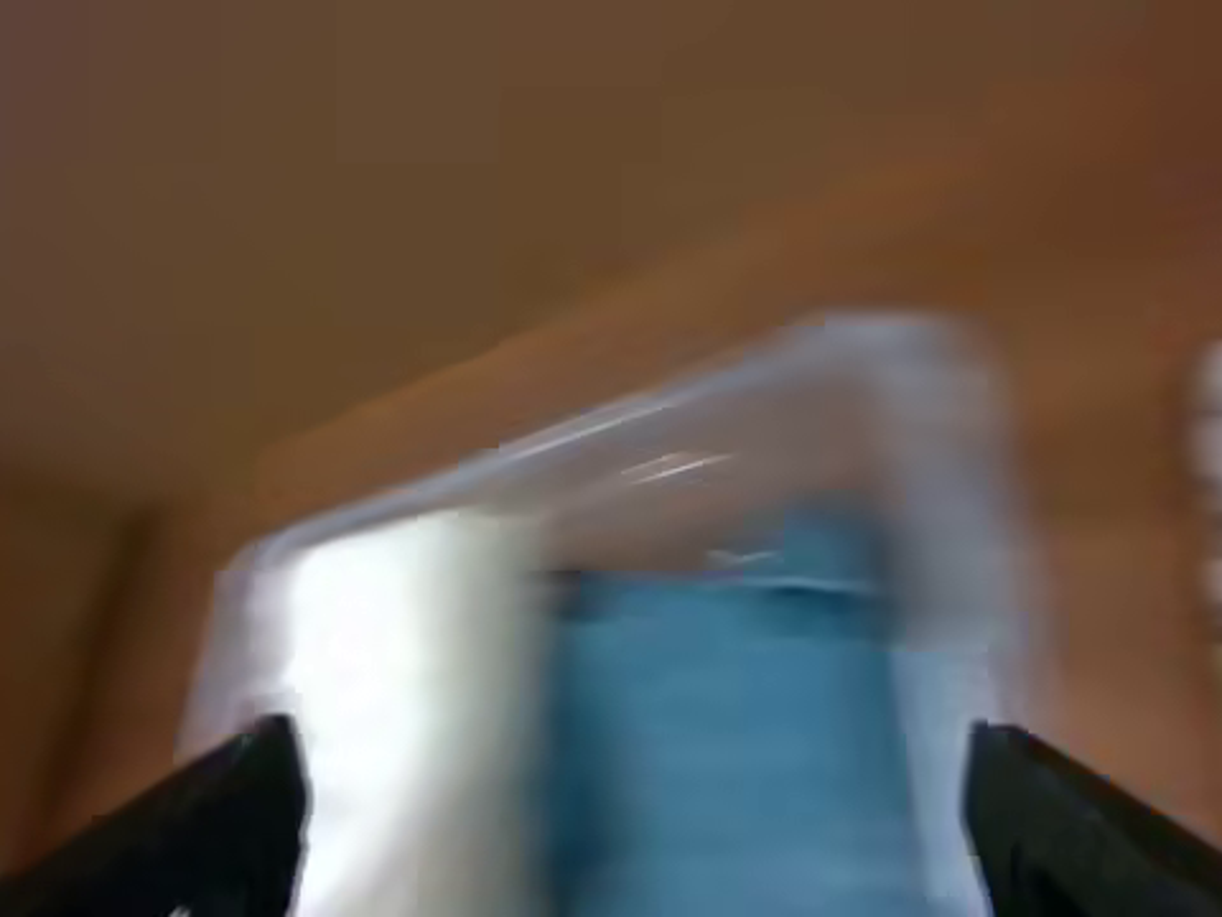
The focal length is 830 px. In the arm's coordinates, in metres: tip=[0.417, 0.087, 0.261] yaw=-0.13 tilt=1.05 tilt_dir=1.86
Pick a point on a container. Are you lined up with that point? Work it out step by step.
Container: at (846, 411)
Going straight down, the gripper lands at: (1094, 849)
Gap right in the picture ≈ -0.072 m
Gap up in the picture ≈ 0.203 m
Picture right, in the arm's axes = (cos(yaw), sin(yaw)) = (cos(-0.13), sin(-0.13)) = (0.992, -0.130)
Picture up, in the arm's axes = (-sin(yaw), cos(yaw)) = (0.130, 0.992)
Move = gap right × picture right + gap up × picture up = -0.072 × (0.992, -0.130) + 0.203 × (0.130, 0.992) = (-0.045, 0.211) m
New position = tip + move = (0.417, 0.087) + (-0.045, 0.211) = (0.372, 0.298) m
Length of the move = √((-0.045)² + 0.211²) = 0.216 m
Lined up (within 0.02 m)? 0.216 ≥ 0.02, so no
